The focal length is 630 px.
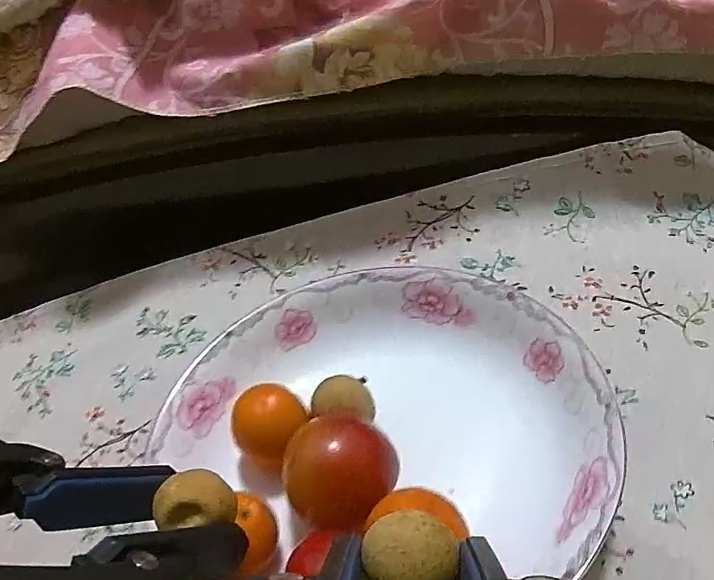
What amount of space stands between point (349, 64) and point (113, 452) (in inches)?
9.00

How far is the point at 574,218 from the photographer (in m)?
0.345

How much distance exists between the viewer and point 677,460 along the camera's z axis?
0.224 m

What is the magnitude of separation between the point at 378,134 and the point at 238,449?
0.662 feet

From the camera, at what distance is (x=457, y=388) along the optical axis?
0.264 metres

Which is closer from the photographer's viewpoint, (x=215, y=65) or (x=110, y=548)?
(x=110, y=548)

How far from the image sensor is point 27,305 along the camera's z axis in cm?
43.3

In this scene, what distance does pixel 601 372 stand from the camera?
22.2 centimetres

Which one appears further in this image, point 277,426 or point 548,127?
point 548,127

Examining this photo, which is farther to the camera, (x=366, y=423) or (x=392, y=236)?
(x=392, y=236)

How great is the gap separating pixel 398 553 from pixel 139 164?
1.090 feet

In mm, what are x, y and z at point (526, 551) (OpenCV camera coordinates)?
(59, 90, 198)

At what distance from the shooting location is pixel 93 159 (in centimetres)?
39.7

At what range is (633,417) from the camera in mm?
245

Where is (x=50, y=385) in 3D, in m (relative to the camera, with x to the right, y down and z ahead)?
(-0.176, 0.048, 0.325)

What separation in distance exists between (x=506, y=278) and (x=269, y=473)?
15.9 cm

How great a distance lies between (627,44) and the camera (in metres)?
0.312

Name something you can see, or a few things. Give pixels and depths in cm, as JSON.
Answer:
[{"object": "smooth tan longan", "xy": [410, 554], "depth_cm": 13.0}]
